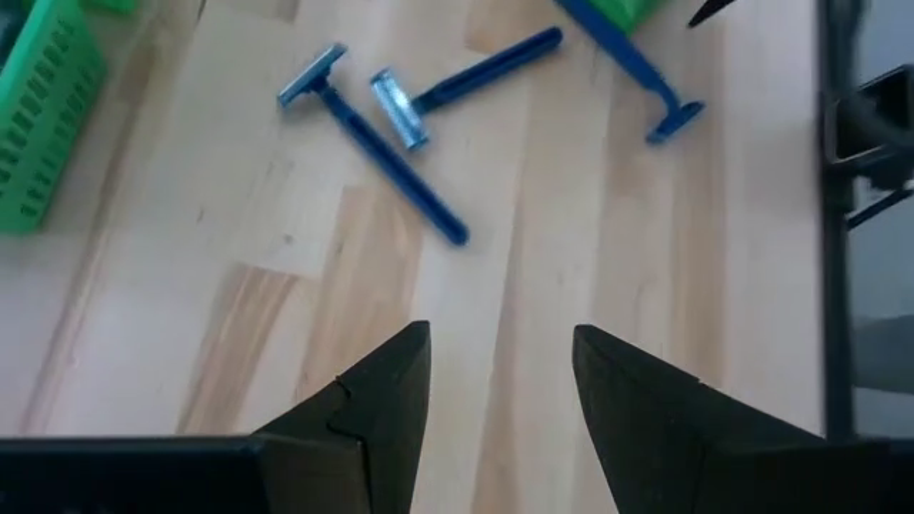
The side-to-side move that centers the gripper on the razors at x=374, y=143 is 0.053 m left.
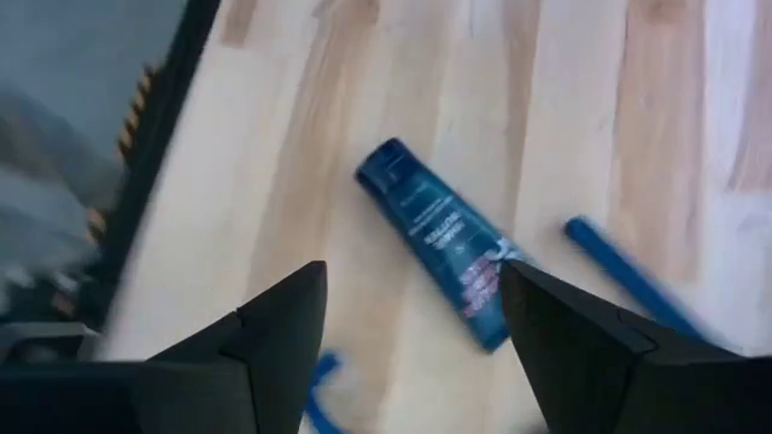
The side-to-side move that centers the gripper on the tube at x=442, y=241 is 0.016 m right.
